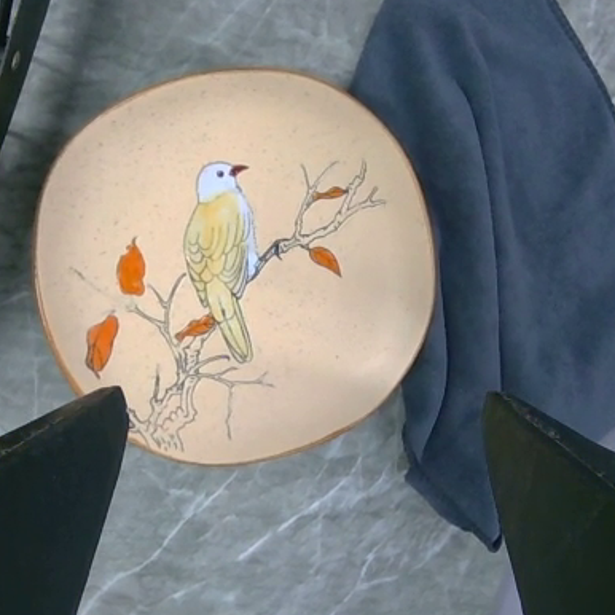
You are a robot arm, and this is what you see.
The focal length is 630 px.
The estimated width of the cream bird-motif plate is 19.7 cm.
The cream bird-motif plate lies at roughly 32.8 cm from the camera.
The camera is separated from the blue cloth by 37.5 cm.
